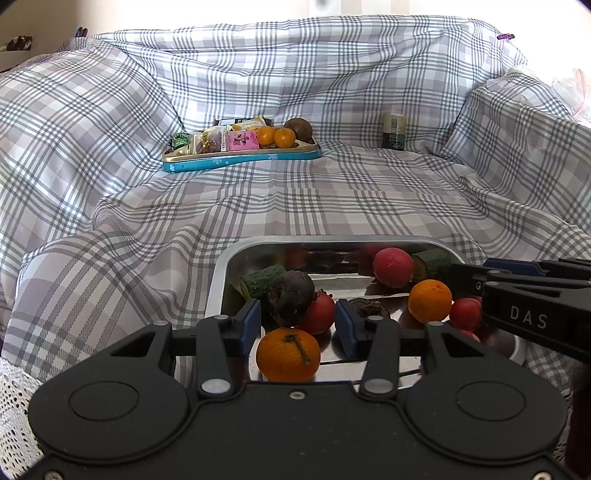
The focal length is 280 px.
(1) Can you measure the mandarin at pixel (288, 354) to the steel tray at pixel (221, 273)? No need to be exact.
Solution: 99 mm
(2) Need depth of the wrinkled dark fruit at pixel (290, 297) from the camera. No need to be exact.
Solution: 178 mm
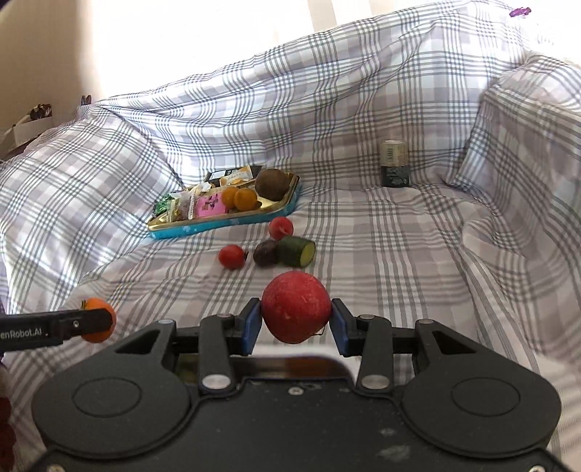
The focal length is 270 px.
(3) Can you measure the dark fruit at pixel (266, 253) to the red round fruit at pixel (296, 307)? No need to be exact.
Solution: 222 mm
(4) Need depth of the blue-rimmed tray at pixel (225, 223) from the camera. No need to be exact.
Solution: 453 mm
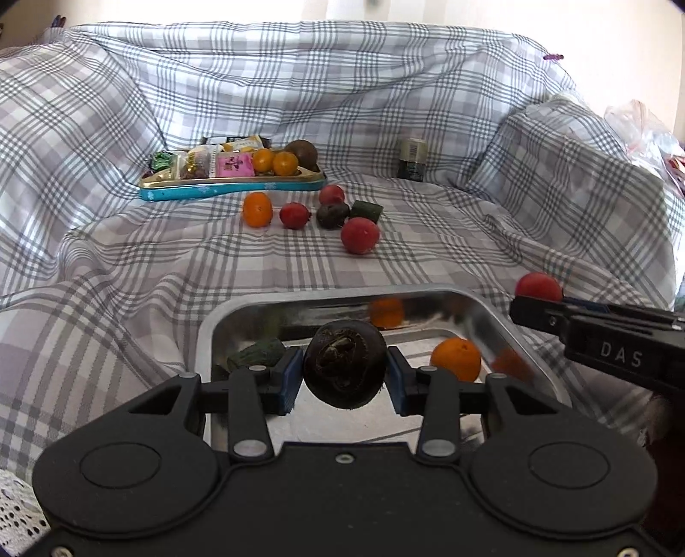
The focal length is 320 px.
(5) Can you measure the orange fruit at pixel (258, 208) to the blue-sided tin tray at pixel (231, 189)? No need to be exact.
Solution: 110 mm
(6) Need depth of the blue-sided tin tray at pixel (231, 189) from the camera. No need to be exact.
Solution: 432 mm
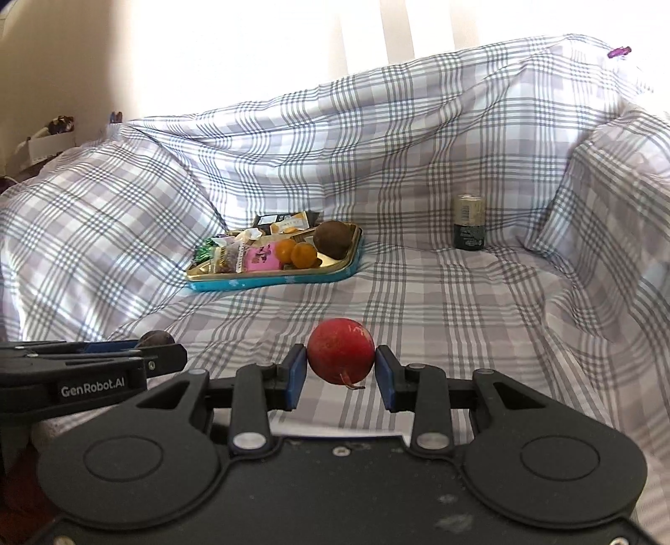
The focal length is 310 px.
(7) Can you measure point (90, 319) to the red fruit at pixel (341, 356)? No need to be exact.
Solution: 488 mm
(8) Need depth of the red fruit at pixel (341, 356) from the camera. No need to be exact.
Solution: 128 mm
